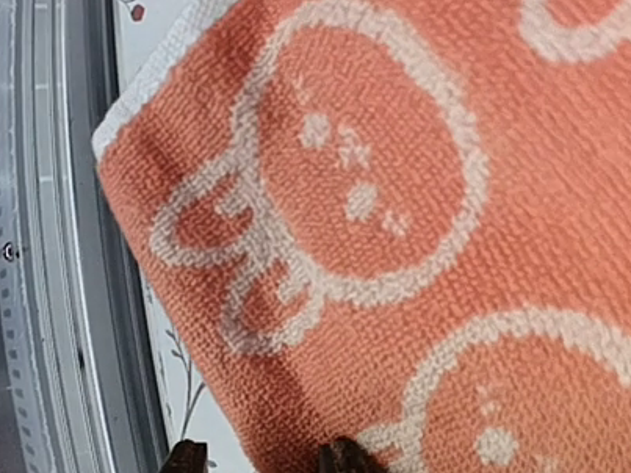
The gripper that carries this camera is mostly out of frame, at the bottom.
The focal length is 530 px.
Q: left or right of the gripper, the cloth seen at (429,168)?
A: Right, as far as I can tell.
Q: how far do the fingers have to go forward to get to the cloth seen at (429,168)
A: About 0.5 cm, forward only.
